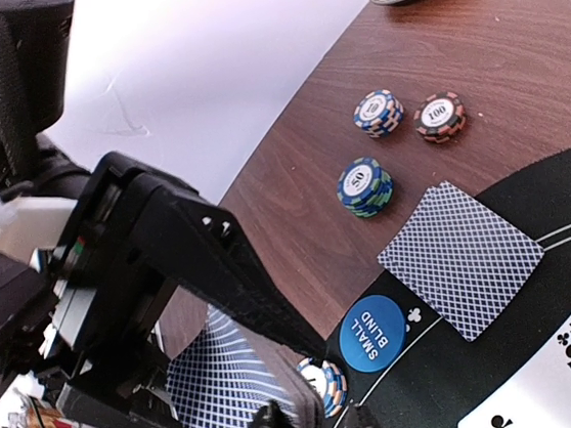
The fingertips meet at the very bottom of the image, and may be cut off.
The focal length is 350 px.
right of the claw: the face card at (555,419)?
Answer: Yes.
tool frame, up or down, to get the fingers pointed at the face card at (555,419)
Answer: Down.
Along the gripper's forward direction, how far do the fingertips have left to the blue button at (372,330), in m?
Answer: 0.104 m.
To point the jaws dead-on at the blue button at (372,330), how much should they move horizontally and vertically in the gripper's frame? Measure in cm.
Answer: Right 3.8 cm, down 5.0 cm.
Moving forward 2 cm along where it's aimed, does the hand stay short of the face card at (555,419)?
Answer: No.
